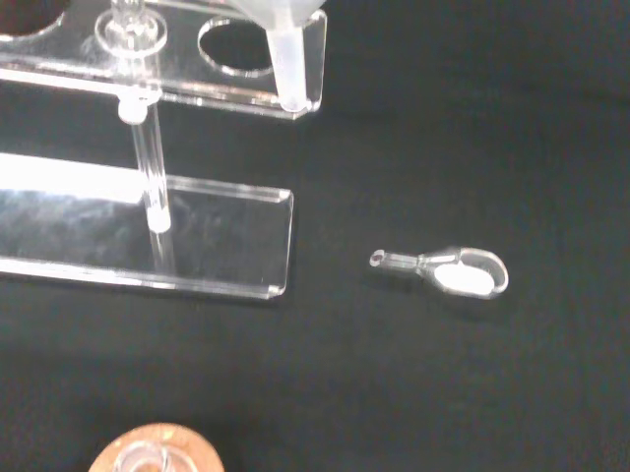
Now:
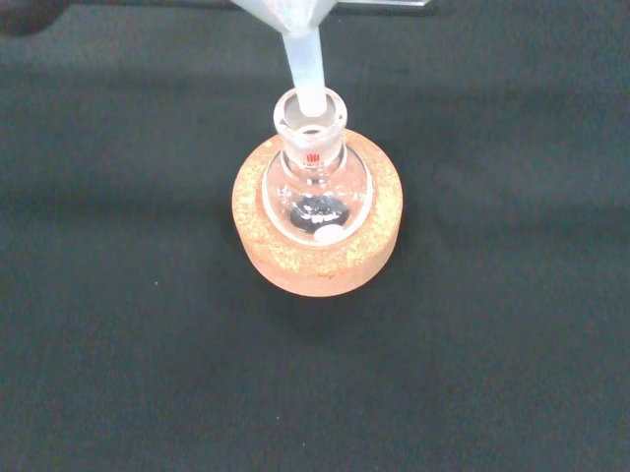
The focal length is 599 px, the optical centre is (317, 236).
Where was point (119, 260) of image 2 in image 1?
out of view
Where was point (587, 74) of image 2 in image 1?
[387, 367]
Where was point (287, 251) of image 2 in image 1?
out of view
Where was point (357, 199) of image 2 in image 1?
out of view
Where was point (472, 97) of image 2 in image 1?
[298, 385]
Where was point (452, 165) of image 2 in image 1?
[276, 450]
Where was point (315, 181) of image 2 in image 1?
out of view
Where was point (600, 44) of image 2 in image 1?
[400, 341]
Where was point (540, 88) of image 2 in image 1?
[352, 378]
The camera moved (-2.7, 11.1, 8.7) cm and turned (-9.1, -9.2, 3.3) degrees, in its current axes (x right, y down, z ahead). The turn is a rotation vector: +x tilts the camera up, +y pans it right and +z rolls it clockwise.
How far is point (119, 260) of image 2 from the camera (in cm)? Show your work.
Same point in image 1: out of view, so can't triangulate
Estimated depth ≈ 29.6 cm
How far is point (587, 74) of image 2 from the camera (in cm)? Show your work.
Same point in image 1: (387, 367)
Lens distortion: small
With the camera's turn undone = (387, 367) rotated by (9.1, 9.2, -3.3) degrees = (490, 265)
Parallax in y = 265 - 74 = 191 px
Pixels from centre = 265 - 236 = 29 px
Depth = (focal length · move down - pixels from centre · move ahead) / parallax = (599 · 11.1 - 29 · 8.7) / 191 = (6648.9 - 252.3) / 191 = 6396.6 / 191 = 33.5 cm
